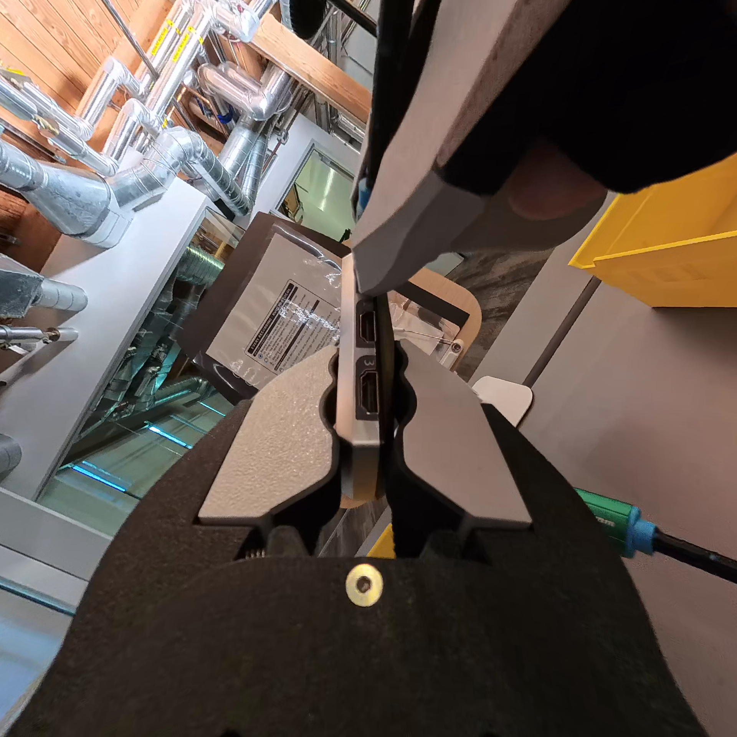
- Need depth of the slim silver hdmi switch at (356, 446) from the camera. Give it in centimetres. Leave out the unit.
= 8.4
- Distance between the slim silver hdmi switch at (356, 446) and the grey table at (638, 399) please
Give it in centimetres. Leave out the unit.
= 33.8
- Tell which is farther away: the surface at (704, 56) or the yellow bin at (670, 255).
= yellow bin at (670, 255)
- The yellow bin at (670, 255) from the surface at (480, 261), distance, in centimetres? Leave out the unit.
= 360.4
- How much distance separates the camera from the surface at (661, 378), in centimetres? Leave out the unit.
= 28.8
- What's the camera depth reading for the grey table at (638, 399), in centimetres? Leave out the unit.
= 29.7
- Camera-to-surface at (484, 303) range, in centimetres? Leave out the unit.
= 272.8
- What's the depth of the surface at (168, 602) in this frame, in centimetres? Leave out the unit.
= 4.8
